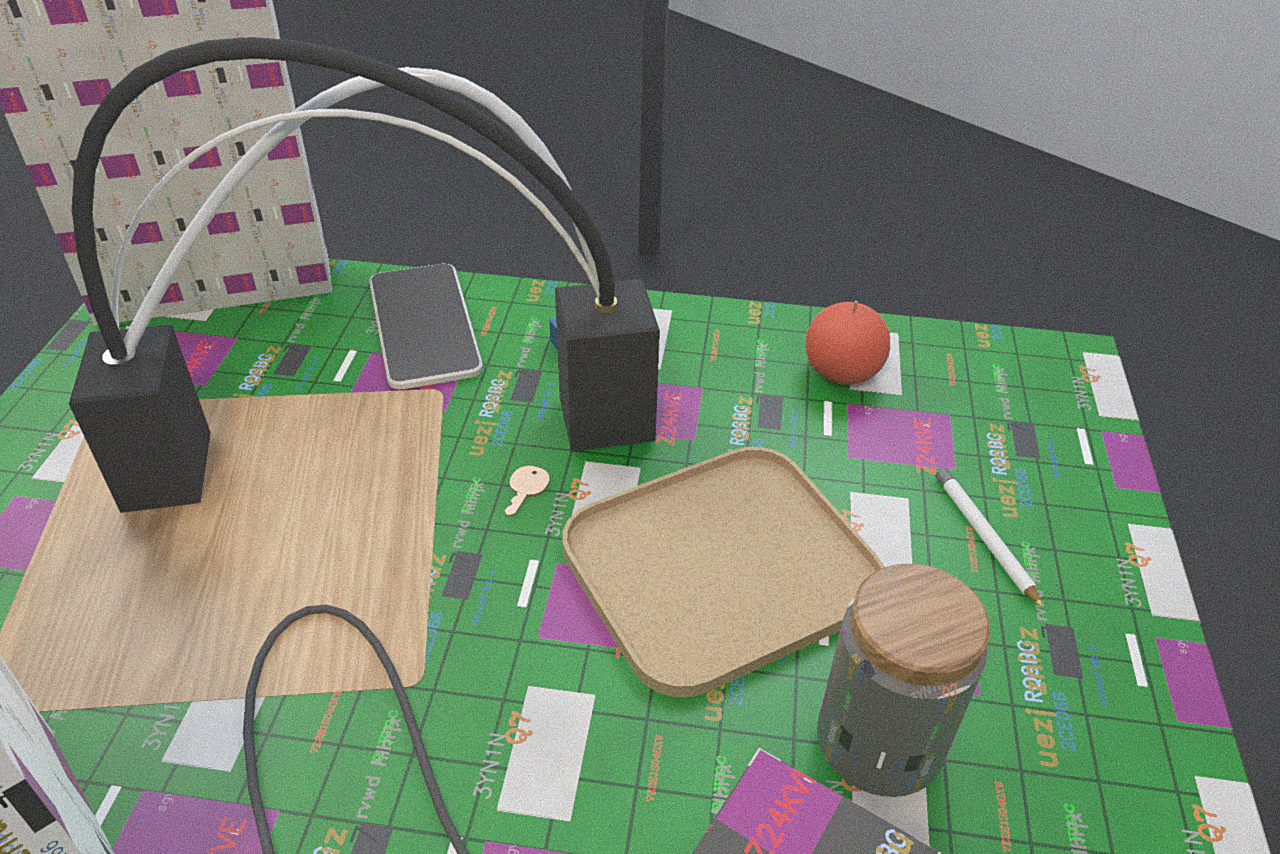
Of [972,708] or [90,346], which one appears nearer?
[972,708]

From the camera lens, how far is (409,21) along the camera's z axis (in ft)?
10.54

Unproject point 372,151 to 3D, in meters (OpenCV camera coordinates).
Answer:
(-0.669, -0.689, 2.625)

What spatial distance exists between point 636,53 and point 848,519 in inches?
102.61

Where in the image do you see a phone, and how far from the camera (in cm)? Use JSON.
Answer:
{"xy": [424, 326], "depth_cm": 88.8}

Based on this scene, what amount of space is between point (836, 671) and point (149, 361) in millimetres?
482

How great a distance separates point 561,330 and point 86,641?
1.203 feet

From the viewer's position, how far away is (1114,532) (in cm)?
74.4

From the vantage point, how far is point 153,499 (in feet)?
2.41

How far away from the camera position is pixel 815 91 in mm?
2918

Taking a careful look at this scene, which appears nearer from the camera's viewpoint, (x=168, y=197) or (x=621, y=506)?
(x=621, y=506)

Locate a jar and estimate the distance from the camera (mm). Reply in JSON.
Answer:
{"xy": [902, 678], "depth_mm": 519}

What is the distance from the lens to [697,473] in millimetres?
772

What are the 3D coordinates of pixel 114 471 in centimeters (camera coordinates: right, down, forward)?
(-35.5, 3.0, 71.0)

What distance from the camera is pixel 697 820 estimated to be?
0.58 m

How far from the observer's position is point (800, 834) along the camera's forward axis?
361mm

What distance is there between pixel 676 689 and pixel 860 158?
2.24m

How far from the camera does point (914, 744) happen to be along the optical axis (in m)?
0.55

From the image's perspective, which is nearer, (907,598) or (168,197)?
(907,598)
